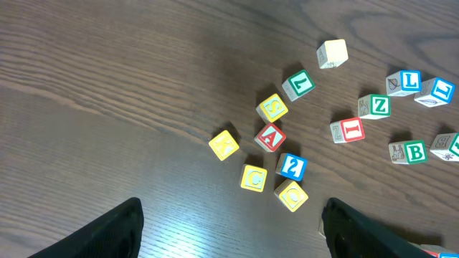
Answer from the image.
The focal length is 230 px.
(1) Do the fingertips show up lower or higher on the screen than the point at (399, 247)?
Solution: higher
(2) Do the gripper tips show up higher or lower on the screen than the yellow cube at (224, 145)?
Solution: lower
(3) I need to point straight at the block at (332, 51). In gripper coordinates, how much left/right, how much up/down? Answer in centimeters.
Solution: 14.3 to the right, 2.7 up
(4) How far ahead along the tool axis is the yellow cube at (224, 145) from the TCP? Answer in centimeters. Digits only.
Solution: 19.4
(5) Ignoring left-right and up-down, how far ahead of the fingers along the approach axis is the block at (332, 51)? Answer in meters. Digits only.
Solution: 0.271
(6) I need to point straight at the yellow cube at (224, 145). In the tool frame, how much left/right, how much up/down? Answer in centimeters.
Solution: 0.9 to the left, 8.2 down
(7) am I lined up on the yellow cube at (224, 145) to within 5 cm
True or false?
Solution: false
